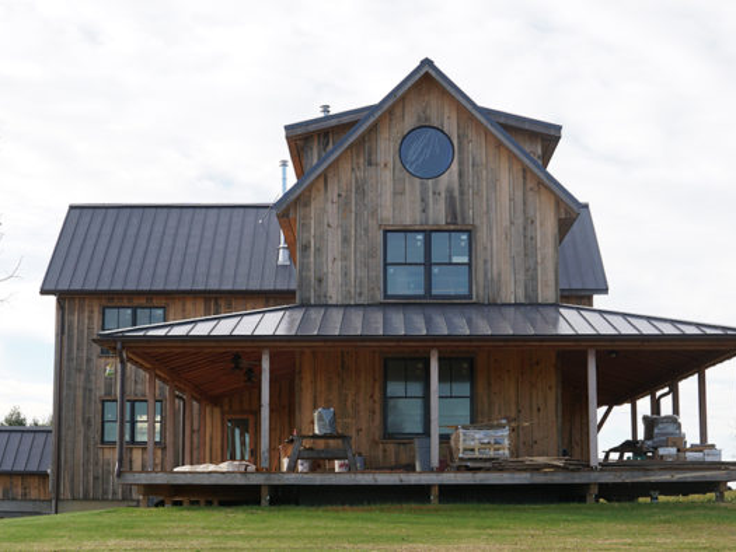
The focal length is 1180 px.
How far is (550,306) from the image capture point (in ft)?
78.6

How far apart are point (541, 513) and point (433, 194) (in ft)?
25.6

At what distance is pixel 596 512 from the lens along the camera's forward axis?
63.7 feet

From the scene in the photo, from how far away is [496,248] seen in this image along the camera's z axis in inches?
958

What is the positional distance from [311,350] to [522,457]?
14.9ft

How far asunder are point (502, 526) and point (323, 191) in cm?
929

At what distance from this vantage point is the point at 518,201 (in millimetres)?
24519

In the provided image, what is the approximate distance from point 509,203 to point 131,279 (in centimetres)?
1330

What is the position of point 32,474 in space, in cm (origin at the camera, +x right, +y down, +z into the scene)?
(-1006, 596, 3572)

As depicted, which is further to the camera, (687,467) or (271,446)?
(271,446)

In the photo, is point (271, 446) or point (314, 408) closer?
point (314, 408)

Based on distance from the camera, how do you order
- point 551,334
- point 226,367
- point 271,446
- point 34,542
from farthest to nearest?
point 271,446 → point 226,367 → point 551,334 → point 34,542

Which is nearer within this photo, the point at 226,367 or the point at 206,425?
the point at 226,367

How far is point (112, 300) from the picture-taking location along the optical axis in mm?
33391

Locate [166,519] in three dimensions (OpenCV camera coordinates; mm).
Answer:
(-3171, 3823, 18638)

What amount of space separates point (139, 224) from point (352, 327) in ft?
52.2

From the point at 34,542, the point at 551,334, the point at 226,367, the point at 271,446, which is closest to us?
the point at 34,542

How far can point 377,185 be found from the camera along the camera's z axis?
24.6 metres

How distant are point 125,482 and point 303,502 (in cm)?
324

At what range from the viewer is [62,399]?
3305 centimetres

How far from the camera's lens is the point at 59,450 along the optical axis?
33085 mm

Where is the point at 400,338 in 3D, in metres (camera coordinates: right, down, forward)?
(0.58, 1.13, 21.29)

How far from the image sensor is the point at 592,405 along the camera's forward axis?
69.5 feet
